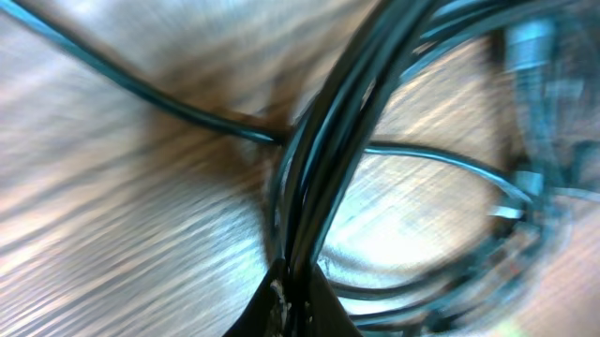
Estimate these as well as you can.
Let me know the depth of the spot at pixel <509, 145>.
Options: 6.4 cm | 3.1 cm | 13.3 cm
13.3 cm

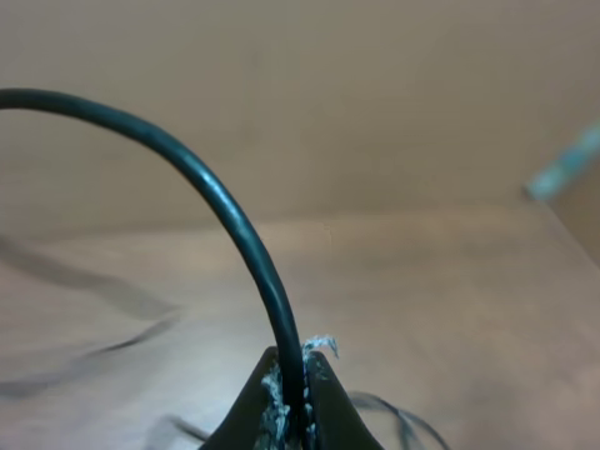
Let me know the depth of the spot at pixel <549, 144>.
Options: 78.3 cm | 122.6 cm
78.3 cm

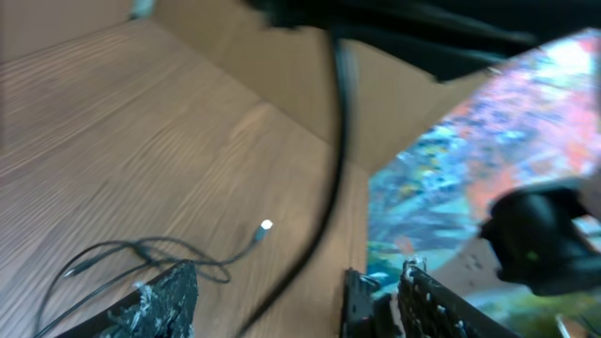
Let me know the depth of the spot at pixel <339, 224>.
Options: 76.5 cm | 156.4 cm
76.5 cm

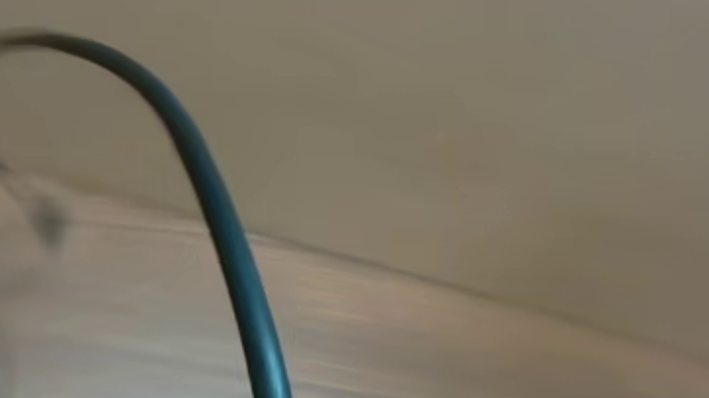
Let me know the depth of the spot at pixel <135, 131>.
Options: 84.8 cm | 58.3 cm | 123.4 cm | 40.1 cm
58.3 cm

